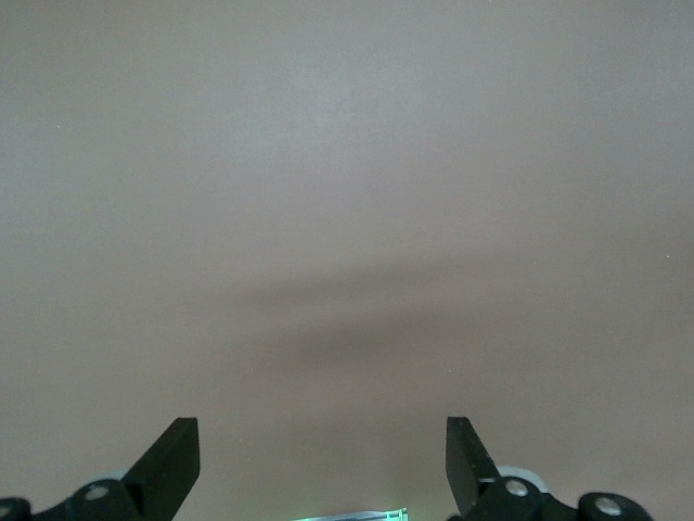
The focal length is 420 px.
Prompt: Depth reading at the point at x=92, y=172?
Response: 546 mm

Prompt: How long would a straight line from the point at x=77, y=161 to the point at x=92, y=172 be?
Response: 23 mm

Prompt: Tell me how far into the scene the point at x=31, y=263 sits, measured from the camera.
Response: 570 mm

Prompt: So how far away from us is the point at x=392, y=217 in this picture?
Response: 568 mm

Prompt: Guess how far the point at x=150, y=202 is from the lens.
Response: 556 mm

